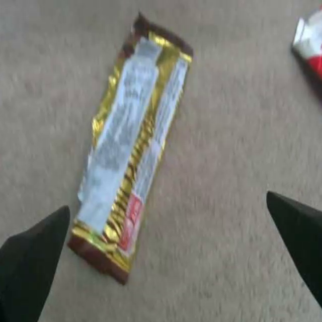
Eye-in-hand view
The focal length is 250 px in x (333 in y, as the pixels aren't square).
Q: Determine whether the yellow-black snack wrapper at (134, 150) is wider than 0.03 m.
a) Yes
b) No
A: a)
